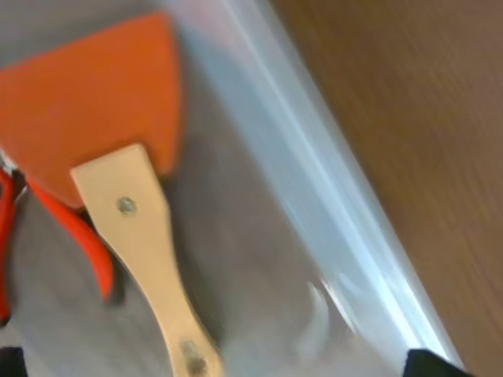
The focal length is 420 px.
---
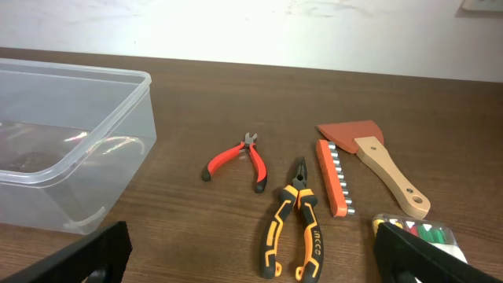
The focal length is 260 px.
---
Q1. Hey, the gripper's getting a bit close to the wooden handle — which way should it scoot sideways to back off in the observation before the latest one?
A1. right

